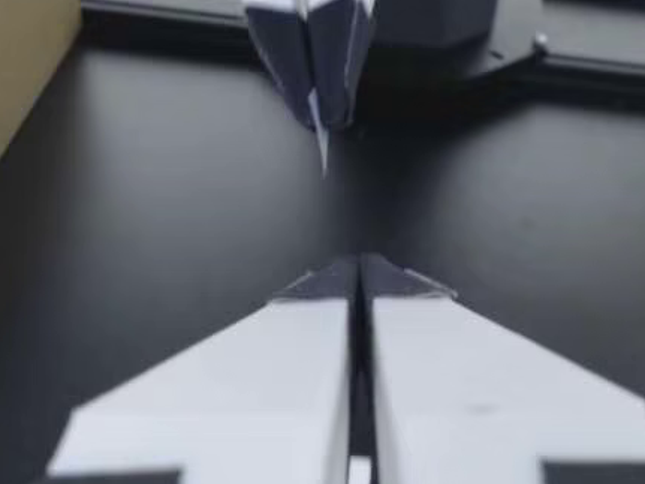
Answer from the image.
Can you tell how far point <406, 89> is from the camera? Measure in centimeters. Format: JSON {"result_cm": 62.5}
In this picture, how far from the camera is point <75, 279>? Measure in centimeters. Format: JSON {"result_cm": 48.9}
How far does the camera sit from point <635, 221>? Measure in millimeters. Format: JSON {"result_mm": 548}
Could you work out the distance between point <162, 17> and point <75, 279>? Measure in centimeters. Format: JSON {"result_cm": 24.9}
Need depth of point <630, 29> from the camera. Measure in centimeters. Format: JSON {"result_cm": 72.8}
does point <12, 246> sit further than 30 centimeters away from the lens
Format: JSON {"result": true}
